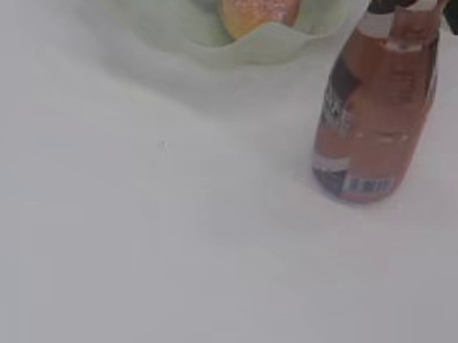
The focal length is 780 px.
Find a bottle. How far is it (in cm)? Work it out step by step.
Pixel: (377, 99)
Edges: (350, 40), (435, 68)
Size in pixels = √((435 − 350)² + (68 − 40)²) = 89 px
Actual size ≈ 4.5 cm
Depth = focal length × actual size / size in pixels = 780 × 4.5 / 89 = 39.4 cm
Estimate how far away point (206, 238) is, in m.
0.438
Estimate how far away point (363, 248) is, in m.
0.445
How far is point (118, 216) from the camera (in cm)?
44.1
